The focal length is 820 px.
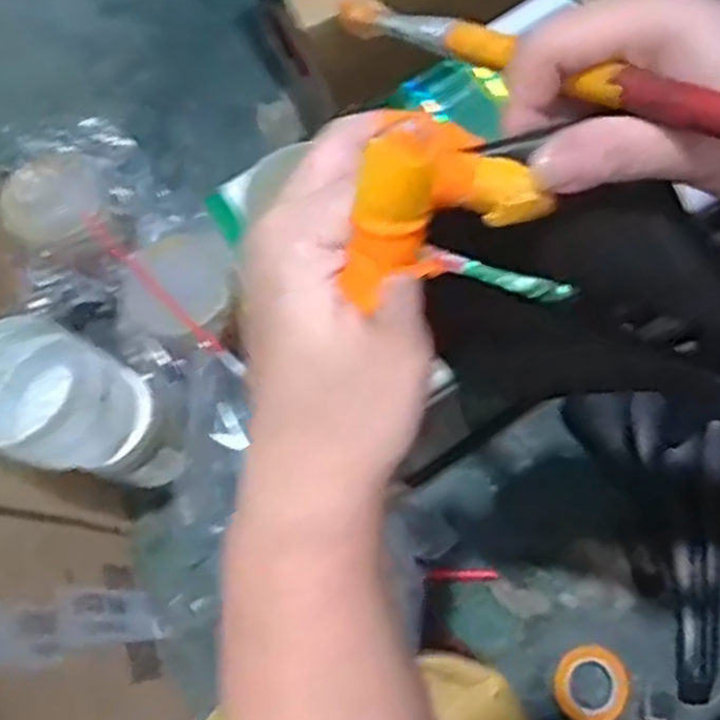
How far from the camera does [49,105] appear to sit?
3.301 ft

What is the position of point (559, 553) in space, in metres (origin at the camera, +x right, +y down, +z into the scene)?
(0.186, 0.176, 0.749)

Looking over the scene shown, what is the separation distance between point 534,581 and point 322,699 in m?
0.544

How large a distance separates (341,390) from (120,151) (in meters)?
0.711

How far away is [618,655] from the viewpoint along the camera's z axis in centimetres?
71.9

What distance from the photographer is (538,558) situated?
75.1 cm

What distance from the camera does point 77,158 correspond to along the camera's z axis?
2.766 feet

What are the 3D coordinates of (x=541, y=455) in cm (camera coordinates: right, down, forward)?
(17.5, 9.0, 76.8)

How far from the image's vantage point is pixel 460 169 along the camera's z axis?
24.3 centimetres

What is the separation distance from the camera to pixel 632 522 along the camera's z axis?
0.738 meters

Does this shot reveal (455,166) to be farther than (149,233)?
No

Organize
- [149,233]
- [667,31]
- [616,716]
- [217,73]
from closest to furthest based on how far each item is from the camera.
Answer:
1. [667,31]
2. [616,716]
3. [149,233]
4. [217,73]

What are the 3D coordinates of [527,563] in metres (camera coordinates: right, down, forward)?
(0.156, 0.185, 0.752)

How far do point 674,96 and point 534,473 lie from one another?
58.0 cm

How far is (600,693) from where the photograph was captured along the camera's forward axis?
27.40 inches

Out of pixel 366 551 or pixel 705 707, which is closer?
pixel 366 551

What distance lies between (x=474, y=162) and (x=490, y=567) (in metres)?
0.572

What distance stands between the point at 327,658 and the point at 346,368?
0.083 m

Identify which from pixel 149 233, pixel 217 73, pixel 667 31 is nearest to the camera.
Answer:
pixel 667 31

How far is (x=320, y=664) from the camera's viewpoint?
24.2 cm

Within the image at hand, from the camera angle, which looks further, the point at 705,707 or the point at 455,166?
the point at 705,707

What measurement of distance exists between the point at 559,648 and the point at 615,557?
0.092m

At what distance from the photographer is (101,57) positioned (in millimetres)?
1008
